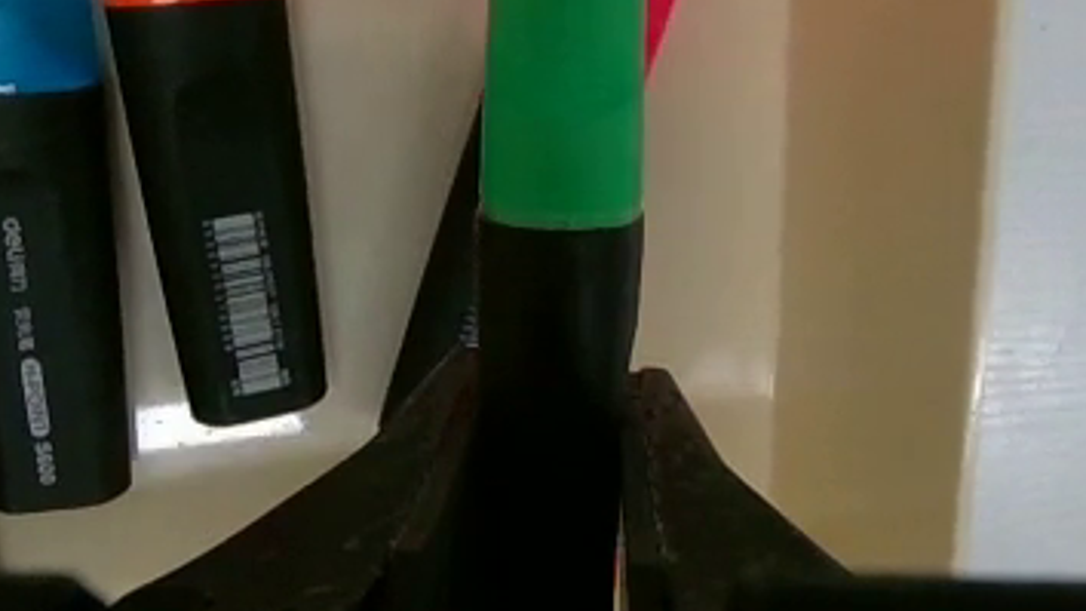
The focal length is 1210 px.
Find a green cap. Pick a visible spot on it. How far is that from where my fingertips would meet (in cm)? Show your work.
Where the fingertips would meet: pixel (558, 385), depth ≈ 14.9 cm
Green cap: pixel (562, 87), depth ≈ 11.0 cm
Forward = object depth - fingertip depth = 11.0 - 14.9 = -3.9 cm
Right of the fingertips ≈ 0.2 cm
Down from the fingertips ≈ -3.1 cm
Total distance = sqrt(forward^2 + right^2 + down^2) = sqrt((-3.9)^2 + 0.2^2 + (-3.1)^2) = 5.0 cm
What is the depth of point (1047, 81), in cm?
25.4
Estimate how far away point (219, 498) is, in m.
0.225
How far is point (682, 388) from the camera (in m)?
0.246
